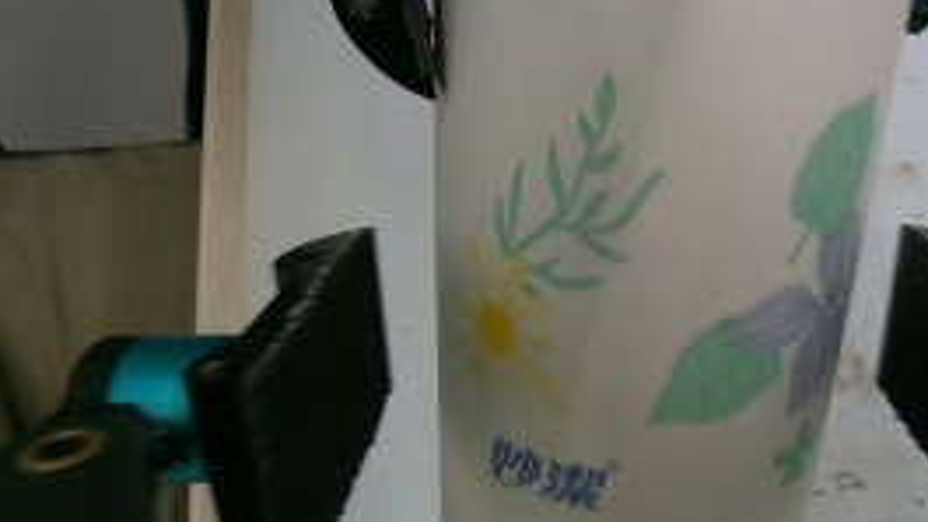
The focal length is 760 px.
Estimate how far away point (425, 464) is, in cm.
20.2
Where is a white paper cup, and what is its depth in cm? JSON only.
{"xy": [674, 29], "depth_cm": 7.0}
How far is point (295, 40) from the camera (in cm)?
24.7
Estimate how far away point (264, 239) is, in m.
0.221
